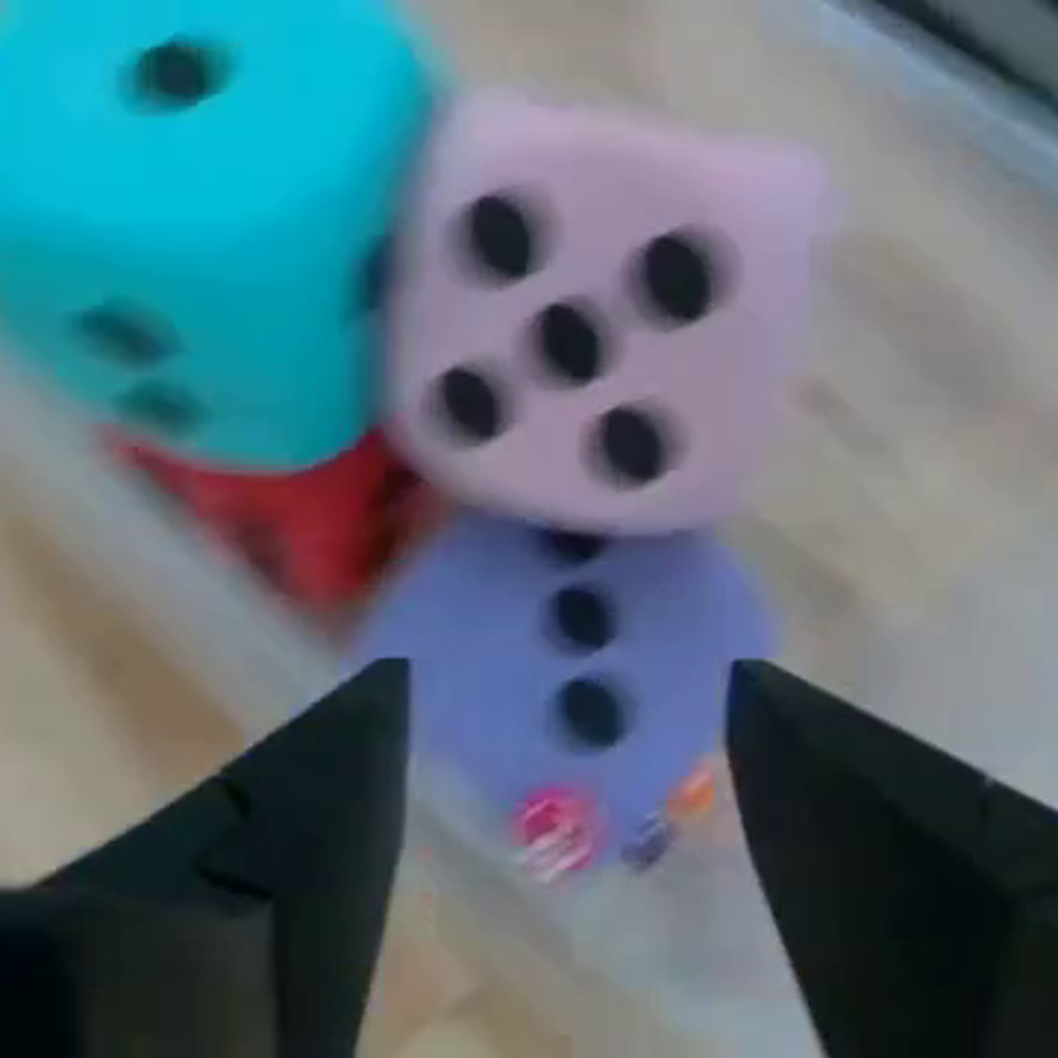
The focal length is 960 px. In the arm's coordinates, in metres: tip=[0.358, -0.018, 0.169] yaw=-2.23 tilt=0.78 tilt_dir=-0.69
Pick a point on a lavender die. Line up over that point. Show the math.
Lavender die: at (568, 648)
Where the gripper would land: (516, 815)
Offset right in the image ≈ 0.013 m
Offset up in the image ≈ 0.038 m
Image right, in the arm's axes = (cos(yaw), sin(yaw)) = (cos(-2.23), sin(-2.23)) = (-0.612, -0.790)
Image up, in the arm's axes = (-sin(yaw), cos(yaw)) = (0.790, -0.612)
Move = offset right × image right + offset up × image up = 0.013 × (-0.612, -0.790) + 0.038 × (0.790, -0.612) = (0.022, -0.034) m
Goal = tip + move = (0.358, -0.018) + (0.022, -0.034) = (0.380, -0.052) m
Length of the move = √(0.022² + (-0.034)²) = 0.040 m
Lined up before moving (within 0.02 m)? 0.040 ≥ 0.02, so no
